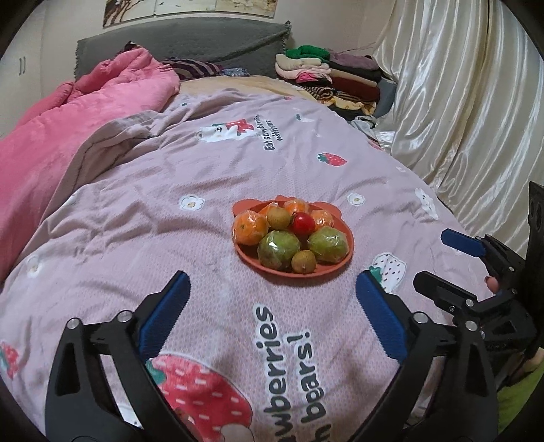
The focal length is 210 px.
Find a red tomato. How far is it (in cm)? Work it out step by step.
Pixel: (303, 223)
Opposite edges: (301, 236), (305, 213)
Size in pixels = √((305 − 301)² + (236 − 213)²) = 23 px
Real size ≈ 2.9 cm
Depth = focal length × real size ÷ size in pixels = 210 × 2.9 ÷ 23 = 26.5 cm
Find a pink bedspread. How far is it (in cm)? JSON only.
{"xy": [143, 218], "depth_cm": 23.5}
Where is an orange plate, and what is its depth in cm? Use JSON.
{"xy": [335, 269], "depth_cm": 22.5}
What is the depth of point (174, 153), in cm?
36.0
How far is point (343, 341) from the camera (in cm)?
18.2
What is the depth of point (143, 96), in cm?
46.1
